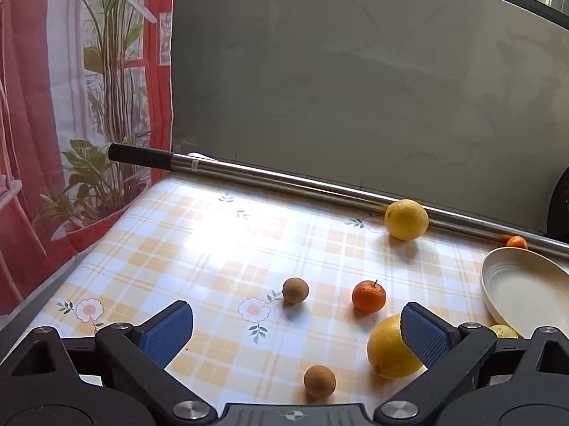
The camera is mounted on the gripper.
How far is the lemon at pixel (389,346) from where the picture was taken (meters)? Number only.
0.27
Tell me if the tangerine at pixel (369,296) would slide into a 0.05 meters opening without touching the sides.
Yes
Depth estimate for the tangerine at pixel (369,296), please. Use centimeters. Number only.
34
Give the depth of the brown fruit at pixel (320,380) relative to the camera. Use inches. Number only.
10
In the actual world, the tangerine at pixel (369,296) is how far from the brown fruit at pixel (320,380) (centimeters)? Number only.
11
